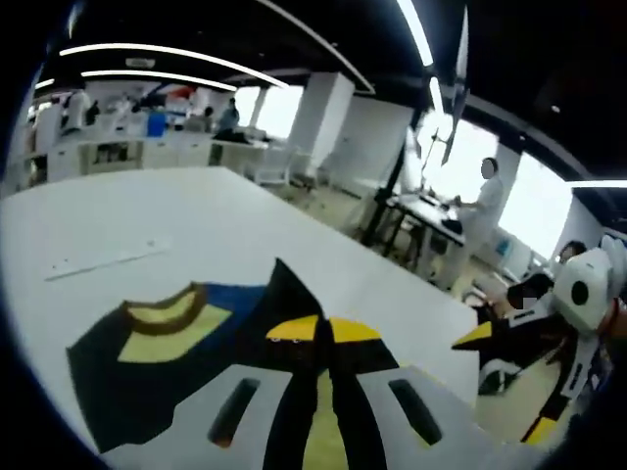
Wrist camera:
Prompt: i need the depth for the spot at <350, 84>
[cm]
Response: Approximately 337 centimetres.

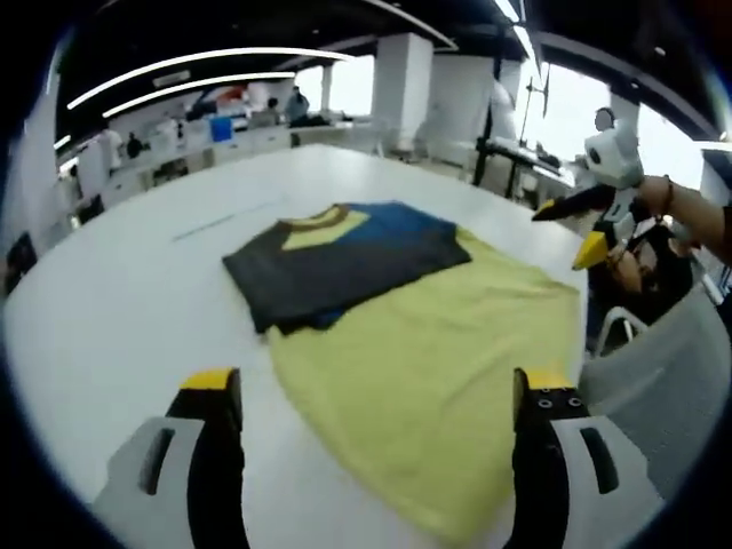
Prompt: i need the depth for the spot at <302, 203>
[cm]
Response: Approximately 45 centimetres.

